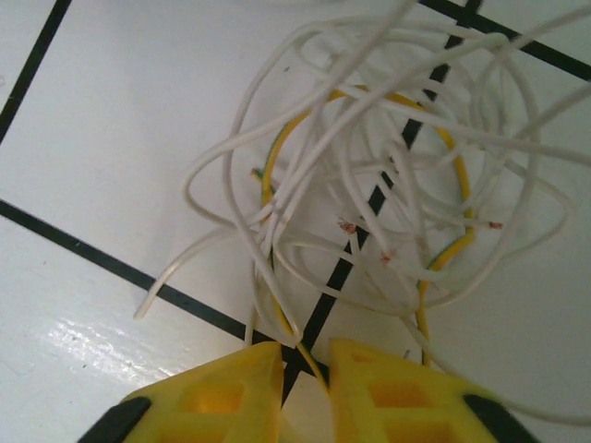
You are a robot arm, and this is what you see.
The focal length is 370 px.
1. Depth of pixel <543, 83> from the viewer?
Maybe 9.4 centimeters.
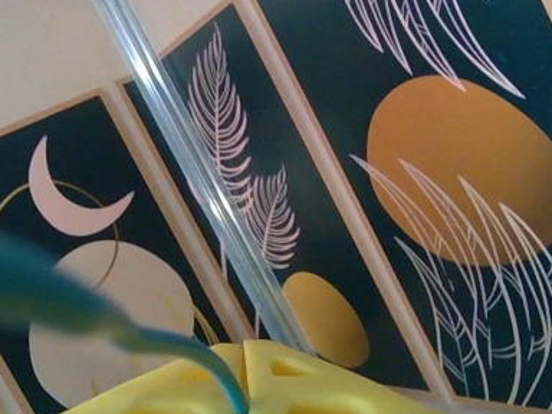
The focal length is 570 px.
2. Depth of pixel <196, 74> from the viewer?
Maybe 85.8 centimeters.
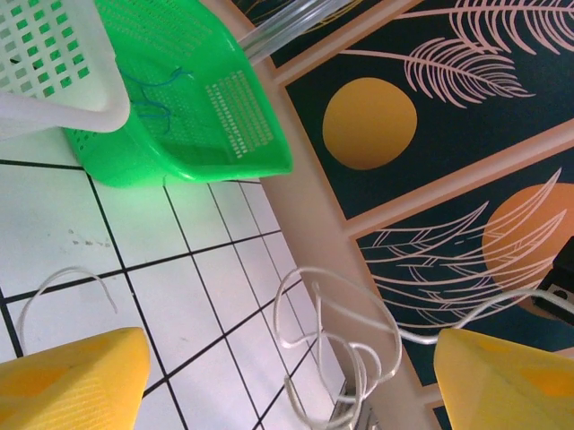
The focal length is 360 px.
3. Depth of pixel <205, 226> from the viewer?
Maybe 45.7 centimeters.
